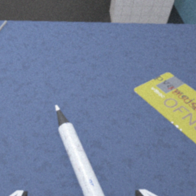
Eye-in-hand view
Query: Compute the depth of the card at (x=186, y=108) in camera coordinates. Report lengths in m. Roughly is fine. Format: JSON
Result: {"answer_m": 0.25}
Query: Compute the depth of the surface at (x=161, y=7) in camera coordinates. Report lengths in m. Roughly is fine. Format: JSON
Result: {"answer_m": 1.49}
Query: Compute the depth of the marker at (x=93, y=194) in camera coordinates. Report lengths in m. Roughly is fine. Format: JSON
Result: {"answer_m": 0.17}
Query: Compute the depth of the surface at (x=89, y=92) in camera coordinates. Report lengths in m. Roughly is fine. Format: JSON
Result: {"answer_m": 0.25}
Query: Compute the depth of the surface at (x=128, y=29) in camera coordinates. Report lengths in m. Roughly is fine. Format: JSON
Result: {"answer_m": 0.35}
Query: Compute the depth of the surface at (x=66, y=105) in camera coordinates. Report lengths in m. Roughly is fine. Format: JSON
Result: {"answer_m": 0.24}
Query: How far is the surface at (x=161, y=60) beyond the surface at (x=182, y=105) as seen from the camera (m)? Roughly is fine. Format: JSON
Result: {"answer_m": 0.05}
